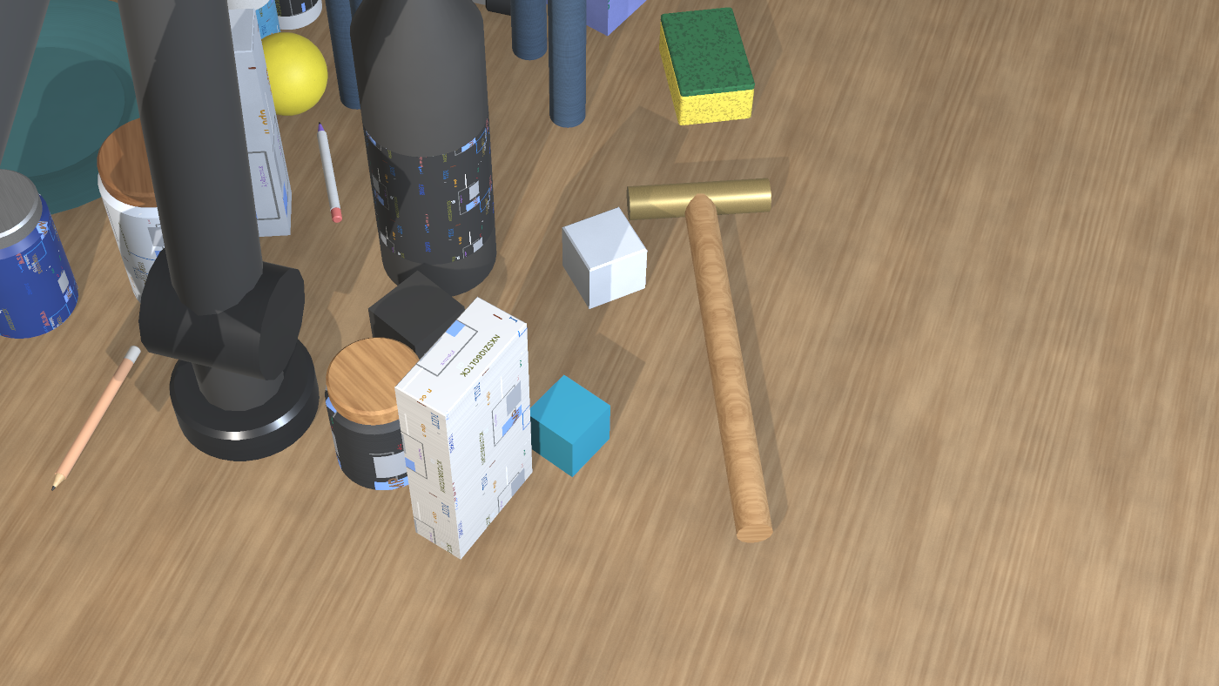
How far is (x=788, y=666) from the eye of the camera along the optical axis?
1.106 meters

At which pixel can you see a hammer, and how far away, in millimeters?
[719, 326], 1239 millimeters

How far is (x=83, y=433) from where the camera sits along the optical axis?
1195 mm

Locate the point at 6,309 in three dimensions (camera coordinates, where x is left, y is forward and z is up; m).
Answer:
(0.431, 1.218, 0.024)

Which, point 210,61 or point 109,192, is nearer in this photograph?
point 210,61

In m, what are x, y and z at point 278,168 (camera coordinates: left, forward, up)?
(0.246, 1.265, 0.130)

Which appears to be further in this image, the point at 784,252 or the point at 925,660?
the point at 784,252

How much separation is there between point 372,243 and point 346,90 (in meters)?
0.149

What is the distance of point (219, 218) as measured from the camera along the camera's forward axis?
1.039 m

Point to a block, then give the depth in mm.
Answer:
(604, 258), 1248 mm

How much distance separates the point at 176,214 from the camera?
103.5cm

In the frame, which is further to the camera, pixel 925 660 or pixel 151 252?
pixel 151 252

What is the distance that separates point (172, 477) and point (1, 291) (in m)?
0.182

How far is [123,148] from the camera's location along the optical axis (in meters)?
1.180

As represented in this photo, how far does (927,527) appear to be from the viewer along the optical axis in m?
1.170

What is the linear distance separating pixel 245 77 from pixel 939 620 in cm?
60.0

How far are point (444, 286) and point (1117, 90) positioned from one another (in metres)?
0.595

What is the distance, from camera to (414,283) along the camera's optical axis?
1.229 meters

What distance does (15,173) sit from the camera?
119.7cm
